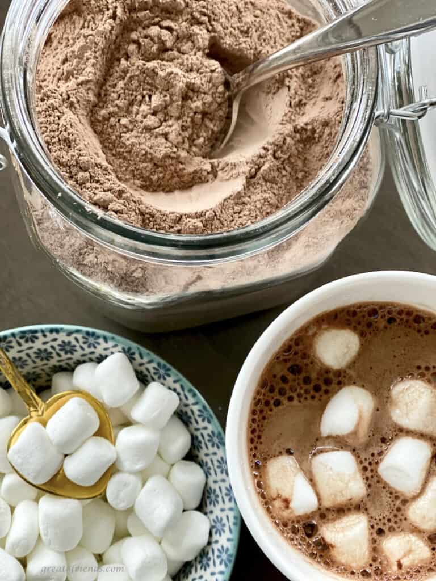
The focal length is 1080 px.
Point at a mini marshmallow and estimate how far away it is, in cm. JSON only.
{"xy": [289, 487], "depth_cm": 26.8}
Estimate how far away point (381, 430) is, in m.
0.275
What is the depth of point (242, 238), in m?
0.238
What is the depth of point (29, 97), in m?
0.244
